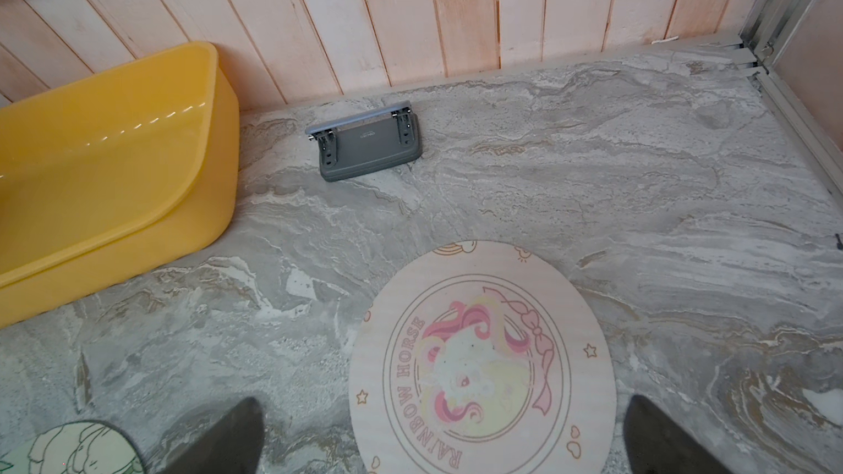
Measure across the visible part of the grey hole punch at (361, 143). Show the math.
True size ≈ 10.4 cm
Endpoints: (319, 155), (419, 128)
Apparent size = sqrt((419 - 319)^2 + (155 - 128)^2) = 104 px
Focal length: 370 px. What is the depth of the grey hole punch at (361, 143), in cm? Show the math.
Depth = focal length * true size / apparent size = 370 * 10.4 / 104 = 37.0 cm
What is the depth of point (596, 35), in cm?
39.5
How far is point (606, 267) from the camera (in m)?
0.280
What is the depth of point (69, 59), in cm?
43.7
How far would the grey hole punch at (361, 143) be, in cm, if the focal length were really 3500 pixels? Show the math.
Depth = focal length * true size / apparent size = 3500 * 10.4 / 104 = 350.0 cm
